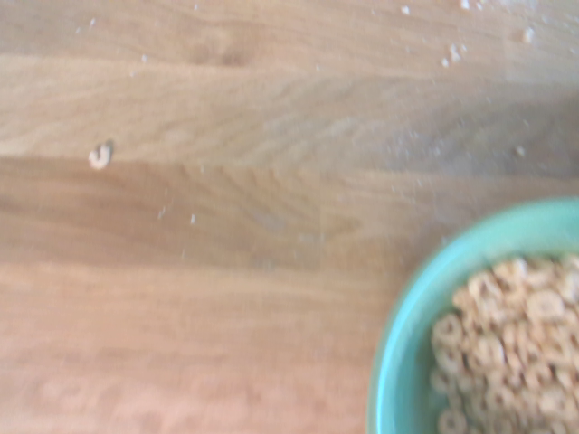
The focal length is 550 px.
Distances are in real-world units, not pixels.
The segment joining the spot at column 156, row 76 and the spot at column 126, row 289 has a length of 4.3 inches.
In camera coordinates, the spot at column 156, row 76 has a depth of 11.0 inches.
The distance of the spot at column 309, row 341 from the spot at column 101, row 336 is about 3.8 inches.
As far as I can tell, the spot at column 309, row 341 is 10.3 inches from the camera.
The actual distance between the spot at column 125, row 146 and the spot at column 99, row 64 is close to 1.8 inches.
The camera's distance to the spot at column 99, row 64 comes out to 10.9 inches.
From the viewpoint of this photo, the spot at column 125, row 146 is 10.7 inches away.
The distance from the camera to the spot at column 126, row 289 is 10.2 inches.
